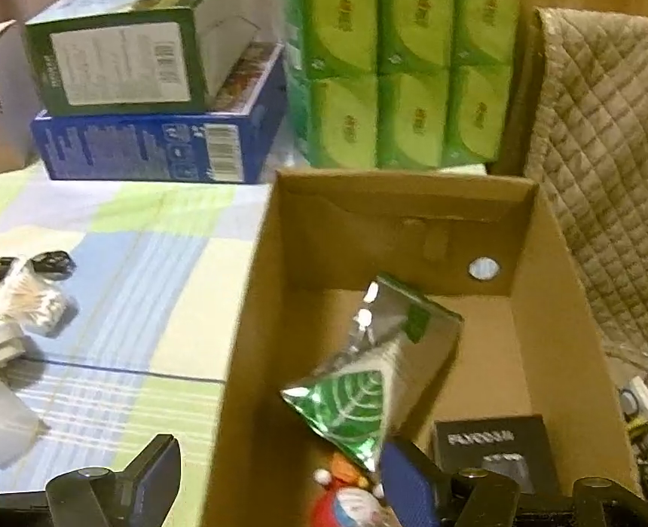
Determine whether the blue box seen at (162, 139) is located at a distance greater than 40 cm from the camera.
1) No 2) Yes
2
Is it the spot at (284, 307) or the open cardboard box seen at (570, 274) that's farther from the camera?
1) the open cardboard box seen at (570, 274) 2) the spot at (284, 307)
2
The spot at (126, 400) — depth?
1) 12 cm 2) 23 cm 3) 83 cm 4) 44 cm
4
